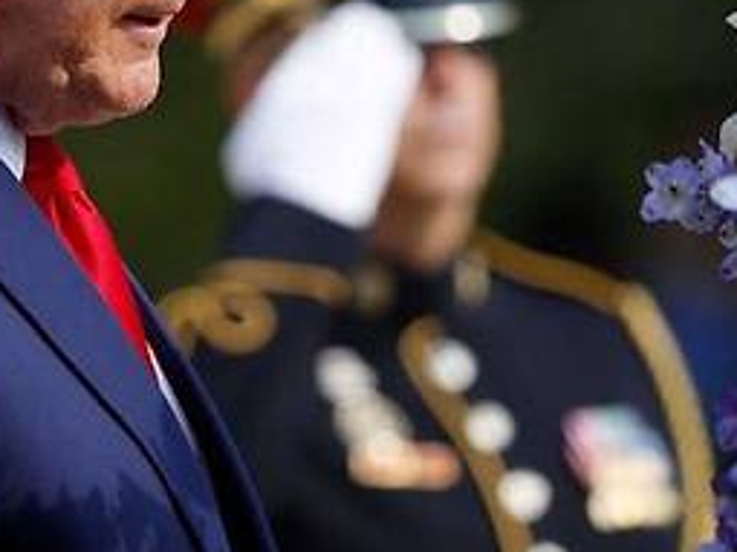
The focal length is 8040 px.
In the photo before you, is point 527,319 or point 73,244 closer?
point 73,244

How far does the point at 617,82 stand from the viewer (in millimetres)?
23725

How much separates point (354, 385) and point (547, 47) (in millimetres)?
11815

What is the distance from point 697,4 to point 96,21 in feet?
54.8

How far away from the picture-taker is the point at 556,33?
23690 mm

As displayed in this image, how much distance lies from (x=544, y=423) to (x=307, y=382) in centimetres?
54

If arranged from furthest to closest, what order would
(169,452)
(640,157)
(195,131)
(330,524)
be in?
1. (640,157)
2. (195,131)
3. (330,524)
4. (169,452)

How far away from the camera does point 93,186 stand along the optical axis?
64.3ft

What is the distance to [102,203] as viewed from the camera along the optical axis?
768 inches

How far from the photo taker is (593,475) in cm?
1215

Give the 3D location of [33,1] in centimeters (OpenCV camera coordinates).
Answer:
(-30, -25, 717)

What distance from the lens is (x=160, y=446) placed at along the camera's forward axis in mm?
7110

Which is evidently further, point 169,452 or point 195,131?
point 195,131

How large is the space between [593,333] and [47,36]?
18.0 feet

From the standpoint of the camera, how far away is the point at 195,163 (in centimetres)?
1968

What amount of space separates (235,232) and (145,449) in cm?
539

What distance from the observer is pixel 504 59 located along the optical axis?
23470 mm

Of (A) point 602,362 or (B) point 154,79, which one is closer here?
(B) point 154,79

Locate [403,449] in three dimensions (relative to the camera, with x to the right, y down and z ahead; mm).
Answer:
(51, 255, 11834)

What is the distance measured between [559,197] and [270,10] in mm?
10197

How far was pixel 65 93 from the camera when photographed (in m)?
7.23

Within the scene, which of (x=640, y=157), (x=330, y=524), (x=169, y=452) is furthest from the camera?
(x=640, y=157)

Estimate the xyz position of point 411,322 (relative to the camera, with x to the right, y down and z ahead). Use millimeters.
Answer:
(67, 71, 12348)
